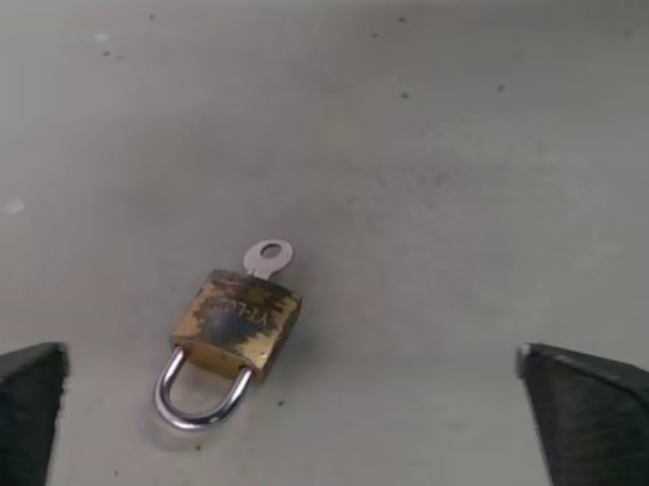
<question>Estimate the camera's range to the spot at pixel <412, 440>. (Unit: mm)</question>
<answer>146</answer>
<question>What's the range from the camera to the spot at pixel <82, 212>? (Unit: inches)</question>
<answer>7.5</answer>
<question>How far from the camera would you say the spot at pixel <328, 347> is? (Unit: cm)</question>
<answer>16.3</answer>
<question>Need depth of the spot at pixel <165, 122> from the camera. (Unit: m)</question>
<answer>0.218</answer>
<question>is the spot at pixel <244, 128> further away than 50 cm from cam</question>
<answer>No</answer>
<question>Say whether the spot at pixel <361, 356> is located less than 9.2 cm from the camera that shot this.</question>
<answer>No</answer>
